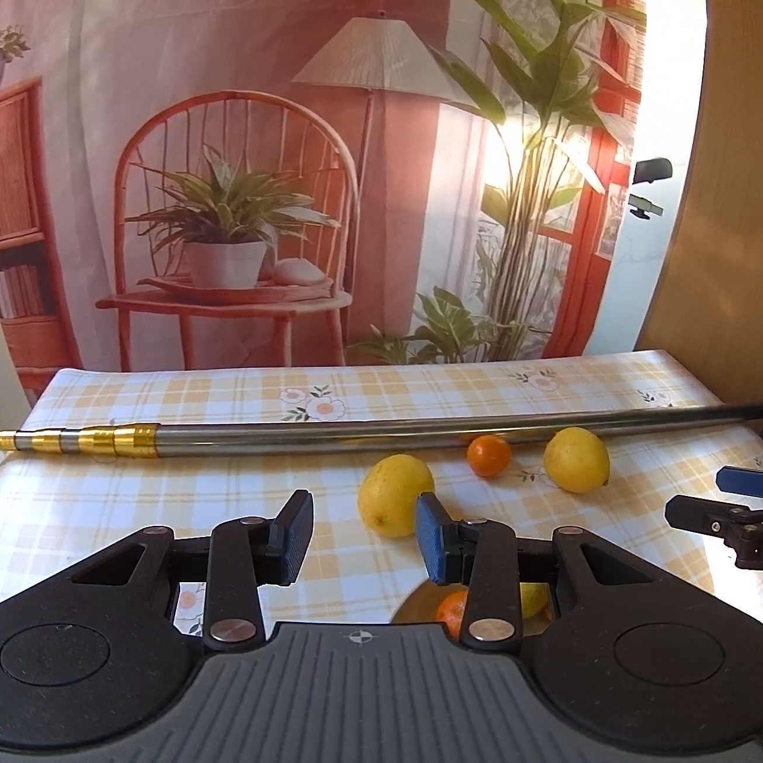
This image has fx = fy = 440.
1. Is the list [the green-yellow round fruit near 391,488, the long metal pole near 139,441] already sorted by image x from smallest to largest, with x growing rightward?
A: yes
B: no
B
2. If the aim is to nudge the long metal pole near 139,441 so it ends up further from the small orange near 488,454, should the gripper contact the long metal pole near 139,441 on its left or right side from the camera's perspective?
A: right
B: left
A
